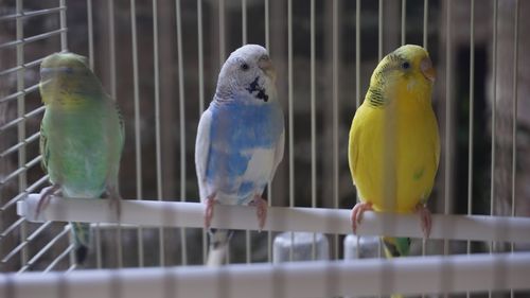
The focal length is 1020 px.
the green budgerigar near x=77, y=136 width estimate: 2.3 in
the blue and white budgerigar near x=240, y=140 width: 2.4 in
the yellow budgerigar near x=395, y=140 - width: 2.4 in
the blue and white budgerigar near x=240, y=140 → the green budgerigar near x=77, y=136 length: 4.5 in
